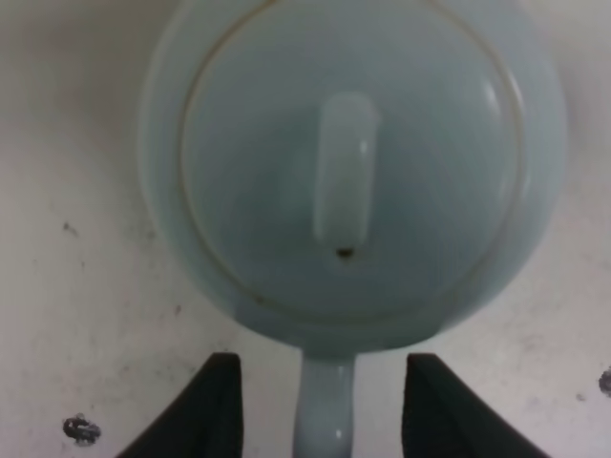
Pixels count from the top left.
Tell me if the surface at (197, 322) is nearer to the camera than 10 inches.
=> yes
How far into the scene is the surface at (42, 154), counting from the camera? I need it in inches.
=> About 6.4 inches from the camera.
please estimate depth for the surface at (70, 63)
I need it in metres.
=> Approximately 0.157 metres.
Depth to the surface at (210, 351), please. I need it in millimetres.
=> That's 172 millimetres.
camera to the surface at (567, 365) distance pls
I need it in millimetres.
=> It's 165 millimetres away.
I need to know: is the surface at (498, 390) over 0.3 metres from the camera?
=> no
